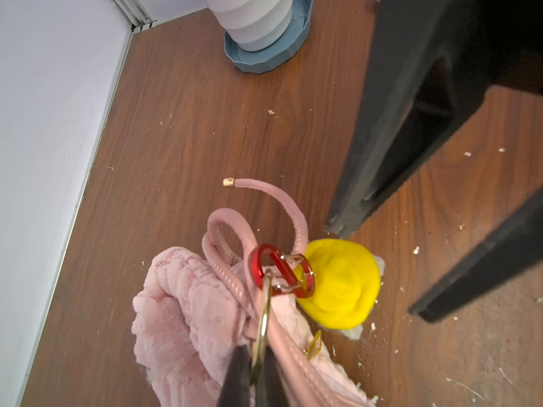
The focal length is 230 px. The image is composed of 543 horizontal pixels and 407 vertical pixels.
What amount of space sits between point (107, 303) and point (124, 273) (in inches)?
1.91

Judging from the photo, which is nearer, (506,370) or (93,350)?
(506,370)

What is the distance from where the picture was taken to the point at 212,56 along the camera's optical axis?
0.401 meters

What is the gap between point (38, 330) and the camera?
1.145ft

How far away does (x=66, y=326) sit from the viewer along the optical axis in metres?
0.332

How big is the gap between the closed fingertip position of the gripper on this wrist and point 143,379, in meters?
0.276

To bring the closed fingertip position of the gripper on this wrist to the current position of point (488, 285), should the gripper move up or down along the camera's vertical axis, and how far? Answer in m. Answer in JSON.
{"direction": "up", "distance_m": 0.032}

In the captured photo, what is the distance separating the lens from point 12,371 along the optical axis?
333 millimetres

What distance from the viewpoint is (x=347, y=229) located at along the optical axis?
0.092 m

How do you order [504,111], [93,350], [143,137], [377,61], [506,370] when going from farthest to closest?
1. [143,137]
2. [93,350]
3. [504,111]
4. [506,370]
5. [377,61]

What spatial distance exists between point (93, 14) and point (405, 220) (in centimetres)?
66.9

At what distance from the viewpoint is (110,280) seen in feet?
1.080

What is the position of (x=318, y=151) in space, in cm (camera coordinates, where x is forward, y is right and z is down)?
(28.0, 5.4, -5.8)

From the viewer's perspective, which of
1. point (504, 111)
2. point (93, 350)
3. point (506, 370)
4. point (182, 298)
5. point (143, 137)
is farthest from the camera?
point (143, 137)

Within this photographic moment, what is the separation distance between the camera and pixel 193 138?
35.6cm

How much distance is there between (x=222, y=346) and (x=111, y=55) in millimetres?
644

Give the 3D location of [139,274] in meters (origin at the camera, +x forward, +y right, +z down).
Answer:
(0.314, -0.192, 0.098)

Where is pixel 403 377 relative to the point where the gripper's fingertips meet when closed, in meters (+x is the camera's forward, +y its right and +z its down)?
(0.107, 0.119, 0.086)

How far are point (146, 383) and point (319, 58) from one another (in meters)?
0.452

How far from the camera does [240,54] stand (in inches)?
13.61

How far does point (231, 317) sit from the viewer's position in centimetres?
9.0

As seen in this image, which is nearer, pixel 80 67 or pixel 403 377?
pixel 403 377

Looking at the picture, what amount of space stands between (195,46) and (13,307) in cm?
53.9

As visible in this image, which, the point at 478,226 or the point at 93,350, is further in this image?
the point at 93,350

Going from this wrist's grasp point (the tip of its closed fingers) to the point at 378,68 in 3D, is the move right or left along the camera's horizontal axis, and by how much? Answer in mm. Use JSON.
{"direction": "right", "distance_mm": 38}

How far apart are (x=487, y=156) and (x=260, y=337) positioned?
260mm

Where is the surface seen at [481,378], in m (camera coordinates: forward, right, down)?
(0.188, 0.162, 0.127)
